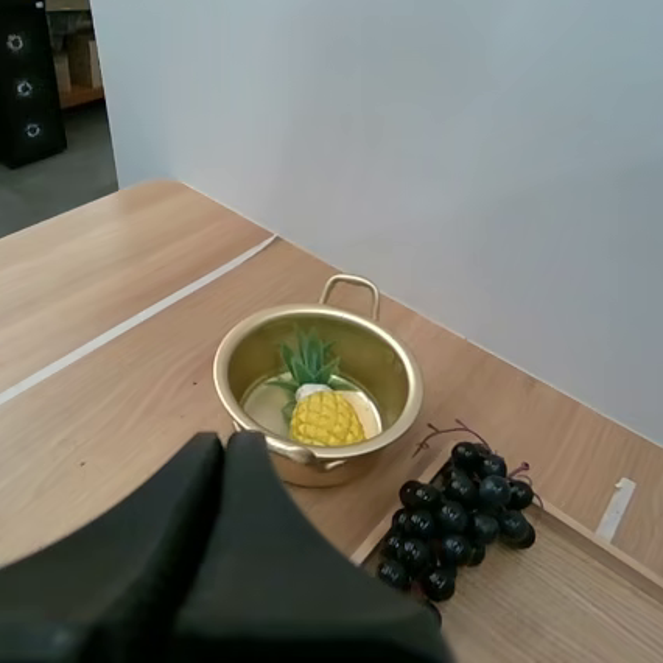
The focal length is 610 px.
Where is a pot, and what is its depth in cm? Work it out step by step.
Location: (377, 363)
Edge pixels: (281, 307), (363, 471)
Span in pixels = sqrt((363 - 281)^2 + (471 - 307)^2) = 183 px
Real span: about 15.7 cm
Depth = focal length * real span / span in pixels = 610 * 15.7 / 183 = 52.3 cm
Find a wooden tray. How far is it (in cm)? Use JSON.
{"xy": [567, 599], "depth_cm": 41.4}
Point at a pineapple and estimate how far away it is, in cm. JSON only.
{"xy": [321, 417], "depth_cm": 46.3}
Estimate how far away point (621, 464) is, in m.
0.521
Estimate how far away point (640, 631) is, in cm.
40.2
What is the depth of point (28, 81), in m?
2.077
